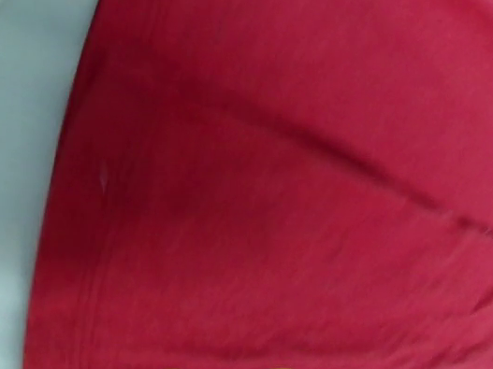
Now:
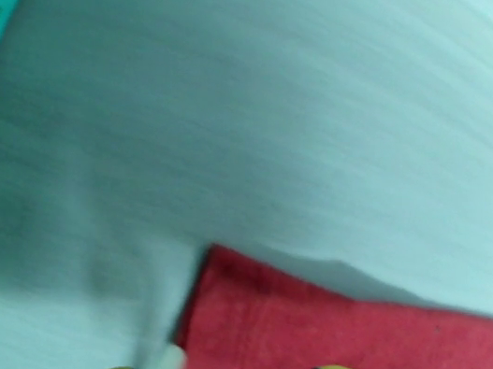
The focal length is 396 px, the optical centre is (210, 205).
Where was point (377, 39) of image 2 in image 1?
out of view
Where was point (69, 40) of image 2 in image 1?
out of view
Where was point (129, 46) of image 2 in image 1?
out of view
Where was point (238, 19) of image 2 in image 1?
out of view
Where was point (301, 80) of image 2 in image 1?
out of view
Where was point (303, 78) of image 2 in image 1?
out of view
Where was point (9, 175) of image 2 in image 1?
out of view
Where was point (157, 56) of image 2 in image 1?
out of view
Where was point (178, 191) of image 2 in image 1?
out of view
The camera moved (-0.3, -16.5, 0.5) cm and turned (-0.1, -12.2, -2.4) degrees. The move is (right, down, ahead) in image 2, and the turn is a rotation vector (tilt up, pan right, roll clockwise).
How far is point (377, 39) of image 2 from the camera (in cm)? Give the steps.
Match in image 1: out of view, so can't triangulate
Depth: about 11.6 cm
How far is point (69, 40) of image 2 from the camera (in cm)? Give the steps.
Match in image 1: out of view, so can't triangulate
Depth: about 10.3 cm
